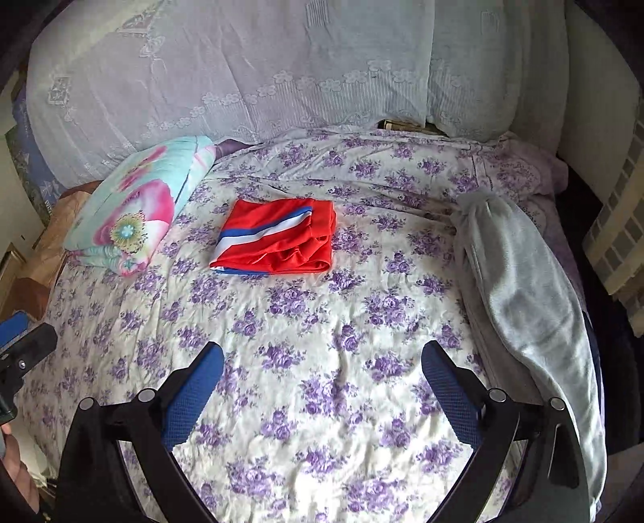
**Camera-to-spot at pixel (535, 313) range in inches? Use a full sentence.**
From where the picture was taken, the spot at pixel (535, 313) is about 11.0 inches away.

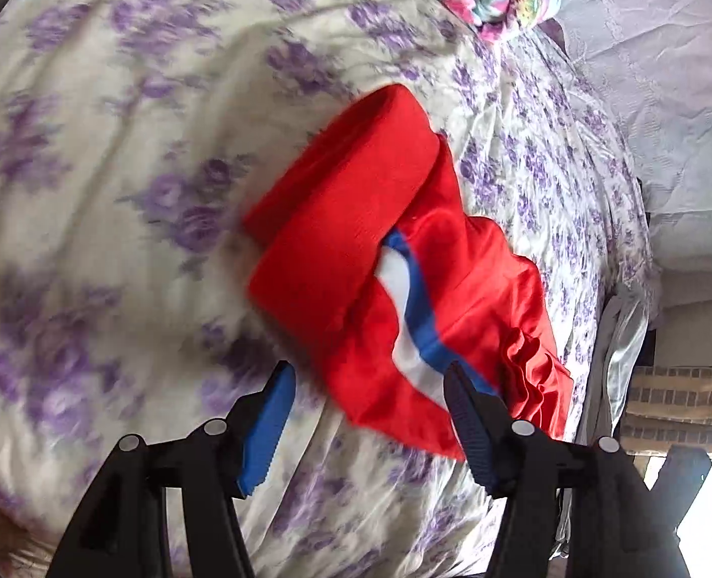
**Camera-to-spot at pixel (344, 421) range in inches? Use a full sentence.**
From where the picture was taken, the spot at pixel (344, 421) is about 6.2 inches away.

